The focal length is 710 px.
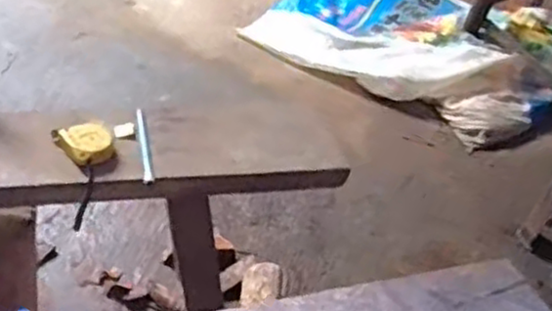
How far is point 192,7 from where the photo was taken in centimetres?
204.3

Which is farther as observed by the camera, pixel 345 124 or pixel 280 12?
pixel 280 12

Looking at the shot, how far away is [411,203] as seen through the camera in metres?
1.575

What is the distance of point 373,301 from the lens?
726 mm

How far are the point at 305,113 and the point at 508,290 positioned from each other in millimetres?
384

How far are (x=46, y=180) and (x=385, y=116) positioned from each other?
3.551ft

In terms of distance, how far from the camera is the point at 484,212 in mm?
1546

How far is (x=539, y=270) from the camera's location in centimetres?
140.9

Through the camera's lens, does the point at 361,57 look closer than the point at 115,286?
No

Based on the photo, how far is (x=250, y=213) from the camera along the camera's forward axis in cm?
147.9

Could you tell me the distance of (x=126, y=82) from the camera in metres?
1.772

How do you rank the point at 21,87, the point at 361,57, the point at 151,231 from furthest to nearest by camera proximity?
the point at 361,57, the point at 21,87, the point at 151,231

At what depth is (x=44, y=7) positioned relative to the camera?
2.039 metres

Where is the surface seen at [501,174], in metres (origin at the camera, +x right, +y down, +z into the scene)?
(0.493, 0.043, 1.623)

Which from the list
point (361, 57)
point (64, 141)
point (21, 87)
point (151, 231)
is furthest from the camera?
point (361, 57)

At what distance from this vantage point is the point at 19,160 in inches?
32.16

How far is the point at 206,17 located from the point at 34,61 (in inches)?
19.32

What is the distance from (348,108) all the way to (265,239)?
474mm

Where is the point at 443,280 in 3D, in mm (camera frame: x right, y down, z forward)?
(176, 133, 773)

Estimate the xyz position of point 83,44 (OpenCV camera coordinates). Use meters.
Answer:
(-0.521, -0.301, 1.898)

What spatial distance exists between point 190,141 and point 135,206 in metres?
0.593

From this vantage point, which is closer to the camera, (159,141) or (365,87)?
(159,141)

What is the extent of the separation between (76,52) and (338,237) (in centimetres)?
88.7
